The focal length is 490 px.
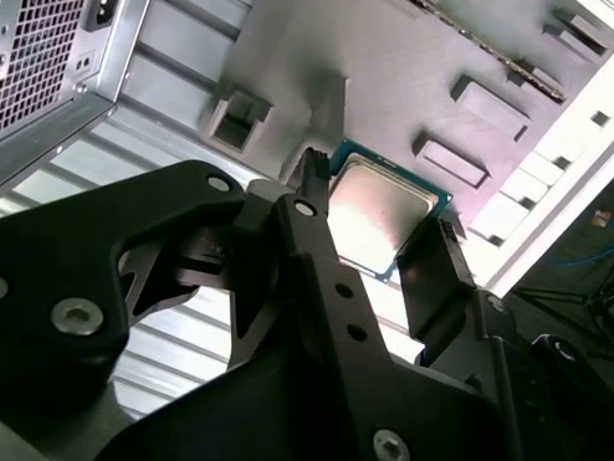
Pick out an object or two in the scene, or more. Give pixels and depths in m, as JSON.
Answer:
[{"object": "grey block", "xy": [414, 59], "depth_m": 0.326}, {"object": "cpu", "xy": [382, 210], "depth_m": 0.159}]

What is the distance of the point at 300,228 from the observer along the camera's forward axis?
0.105 m

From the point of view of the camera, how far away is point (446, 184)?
370 millimetres

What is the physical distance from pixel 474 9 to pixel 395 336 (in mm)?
284

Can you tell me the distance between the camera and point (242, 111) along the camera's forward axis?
1.123ft

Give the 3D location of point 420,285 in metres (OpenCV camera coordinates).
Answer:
(0.035, 0.017, 0.147)

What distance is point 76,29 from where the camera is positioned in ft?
0.896

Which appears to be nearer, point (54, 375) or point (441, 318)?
point (54, 375)

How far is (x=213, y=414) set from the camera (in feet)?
0.217

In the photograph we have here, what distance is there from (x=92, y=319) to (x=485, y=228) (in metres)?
0.371

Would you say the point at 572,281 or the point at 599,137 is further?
the point at 572,281

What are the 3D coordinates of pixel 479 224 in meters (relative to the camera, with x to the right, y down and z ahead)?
(0.141, -0.005, 0.393)

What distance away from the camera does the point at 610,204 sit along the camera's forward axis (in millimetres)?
1273

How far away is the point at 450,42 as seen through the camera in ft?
1.046

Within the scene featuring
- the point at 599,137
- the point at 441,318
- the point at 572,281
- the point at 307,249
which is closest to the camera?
the point at 307,249

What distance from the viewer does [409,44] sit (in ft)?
1.054

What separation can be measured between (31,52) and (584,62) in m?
0.326

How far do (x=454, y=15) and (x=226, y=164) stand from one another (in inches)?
7.52
